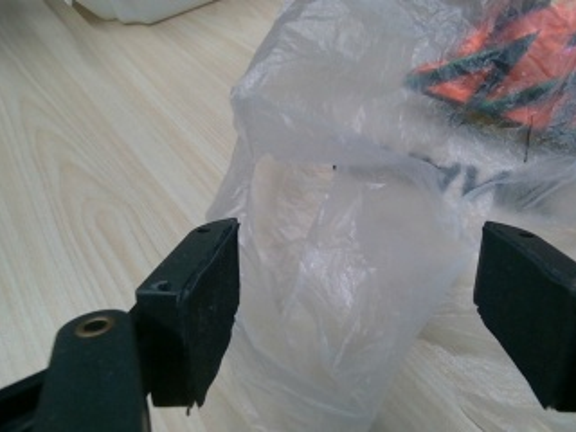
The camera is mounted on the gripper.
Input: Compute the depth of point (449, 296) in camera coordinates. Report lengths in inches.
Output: 6.7 inches
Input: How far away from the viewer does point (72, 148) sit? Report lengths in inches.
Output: 10.3 inches
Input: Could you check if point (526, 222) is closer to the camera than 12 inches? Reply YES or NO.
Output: YES
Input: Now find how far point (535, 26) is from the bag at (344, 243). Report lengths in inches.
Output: 6.3 inches
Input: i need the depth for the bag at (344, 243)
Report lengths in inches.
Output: 7.6 inches
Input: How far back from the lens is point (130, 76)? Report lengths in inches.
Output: 12.0 inches
